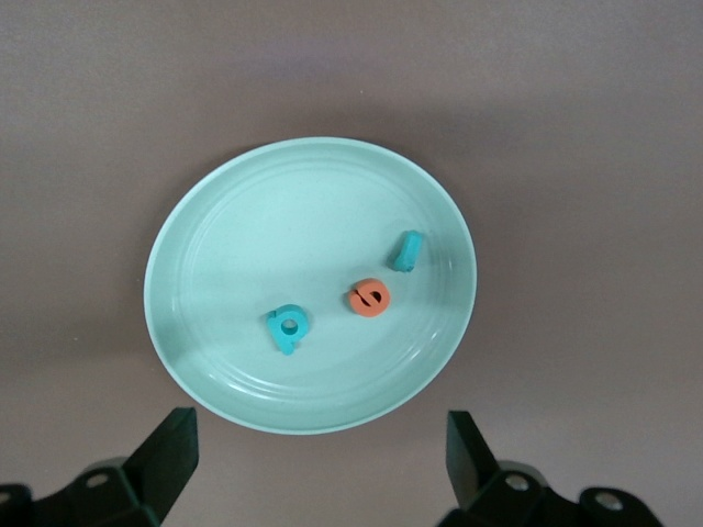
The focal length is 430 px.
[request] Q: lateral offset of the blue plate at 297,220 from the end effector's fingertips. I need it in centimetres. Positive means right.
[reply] -2.2
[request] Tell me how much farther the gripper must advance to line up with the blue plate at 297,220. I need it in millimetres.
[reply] 100
